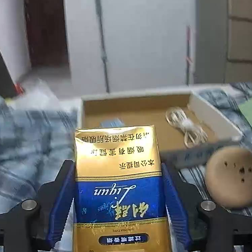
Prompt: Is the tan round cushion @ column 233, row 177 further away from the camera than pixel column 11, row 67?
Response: no

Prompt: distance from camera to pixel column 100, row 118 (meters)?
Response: Somewhere near 0.401m.

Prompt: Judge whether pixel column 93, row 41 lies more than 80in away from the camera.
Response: no

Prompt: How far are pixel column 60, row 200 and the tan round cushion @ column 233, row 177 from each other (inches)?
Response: Approximately 8.2in.

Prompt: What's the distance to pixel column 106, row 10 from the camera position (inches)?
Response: Roughly 48.6in.

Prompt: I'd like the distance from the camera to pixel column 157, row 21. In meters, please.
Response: The depth is 1.309m.

